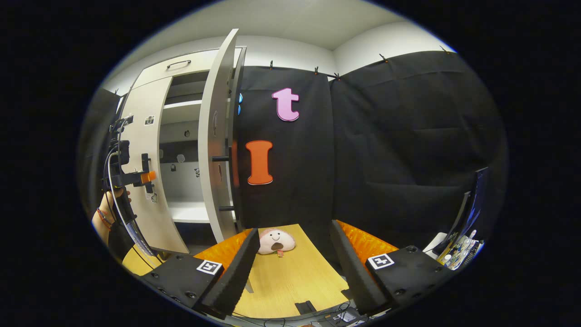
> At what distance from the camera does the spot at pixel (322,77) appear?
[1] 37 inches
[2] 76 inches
1
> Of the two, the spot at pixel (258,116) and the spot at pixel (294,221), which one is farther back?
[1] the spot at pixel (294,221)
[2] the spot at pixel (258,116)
1
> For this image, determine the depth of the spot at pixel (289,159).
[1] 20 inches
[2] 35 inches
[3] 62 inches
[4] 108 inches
2
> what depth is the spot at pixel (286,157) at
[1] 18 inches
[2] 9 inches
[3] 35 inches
3
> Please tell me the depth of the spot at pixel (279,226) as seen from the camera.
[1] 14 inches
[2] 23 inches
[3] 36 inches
3
